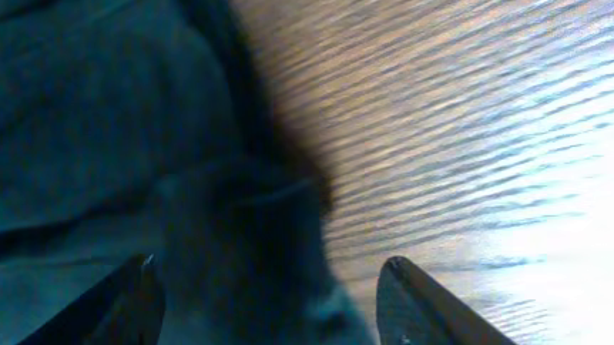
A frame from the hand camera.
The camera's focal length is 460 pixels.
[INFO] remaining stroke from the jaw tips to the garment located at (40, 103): 0.04 m
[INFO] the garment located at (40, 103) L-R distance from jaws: 0.06 m to the left
